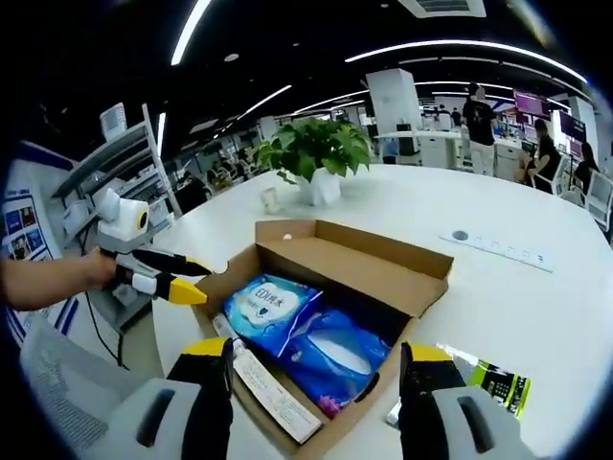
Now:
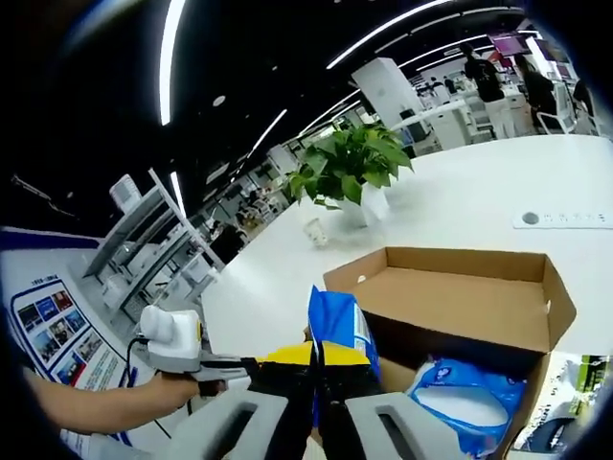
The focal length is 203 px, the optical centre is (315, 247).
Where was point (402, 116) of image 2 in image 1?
[398, 128]
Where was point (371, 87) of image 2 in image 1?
[379, 92]
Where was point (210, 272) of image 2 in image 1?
[167, 217]
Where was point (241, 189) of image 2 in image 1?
[221, 148]
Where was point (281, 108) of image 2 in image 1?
[286, 83]
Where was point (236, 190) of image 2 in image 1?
[215, 147]
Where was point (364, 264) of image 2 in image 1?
[294, 226]
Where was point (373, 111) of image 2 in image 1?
[372, 114]
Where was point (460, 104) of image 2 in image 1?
[456, 136]
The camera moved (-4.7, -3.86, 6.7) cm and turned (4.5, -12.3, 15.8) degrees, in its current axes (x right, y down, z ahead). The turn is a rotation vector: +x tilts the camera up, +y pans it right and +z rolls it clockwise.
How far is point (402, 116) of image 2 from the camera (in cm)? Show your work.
In image 1: (398, 128)
Lens distortion: too large to triangulate
Depth ≈ 395.4 cm
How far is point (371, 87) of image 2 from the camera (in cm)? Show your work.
In image 1: (379, 92)
Lens distortion: too large to triangulate
Depth ≈ 395.4 cm
